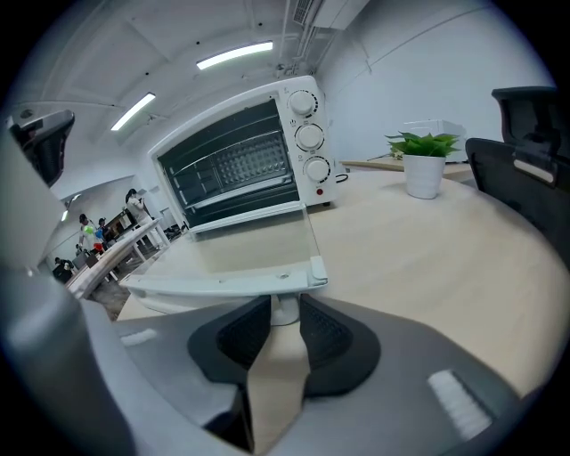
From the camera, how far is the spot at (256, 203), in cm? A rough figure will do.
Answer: approximately 34 centimeters
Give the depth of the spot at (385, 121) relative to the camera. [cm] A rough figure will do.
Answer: approximately 148 centimeters
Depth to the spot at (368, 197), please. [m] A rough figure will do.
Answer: approximately 0.31 meters
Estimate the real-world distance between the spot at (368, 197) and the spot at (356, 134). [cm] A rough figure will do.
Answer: approximately 299 centimeters
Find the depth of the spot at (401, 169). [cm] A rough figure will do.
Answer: approximately 58 centimeters
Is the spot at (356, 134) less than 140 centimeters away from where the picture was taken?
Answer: no
